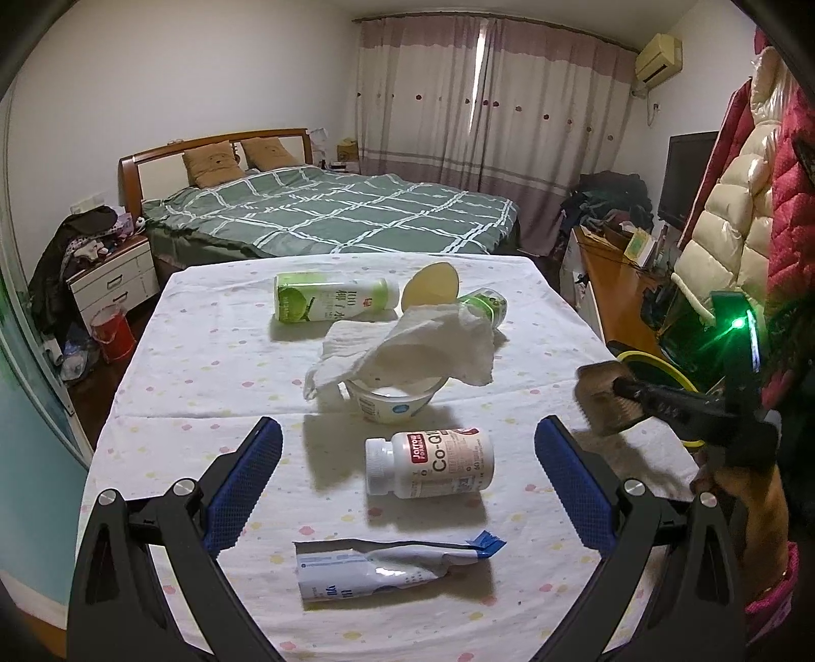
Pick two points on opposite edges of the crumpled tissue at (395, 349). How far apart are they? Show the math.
Actual size ≈ 13.4 cm
Edges: (321, 356), (494, 342)
Size in pixels = √((494 - 321)² + (356 - 342)²) = 174 px
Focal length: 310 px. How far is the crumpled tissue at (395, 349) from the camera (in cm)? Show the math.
Distance = focal length · actual size / size in pixels = 310 · 13.4 / 174 = 23.9 cm
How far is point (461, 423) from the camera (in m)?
0.26
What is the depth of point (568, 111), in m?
2.07
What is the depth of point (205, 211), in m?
1.39
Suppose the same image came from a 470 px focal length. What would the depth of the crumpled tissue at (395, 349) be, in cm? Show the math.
Distance = focal length · actual size / size in pixels = 470 · 13.4 / 174 = 36.2 cm
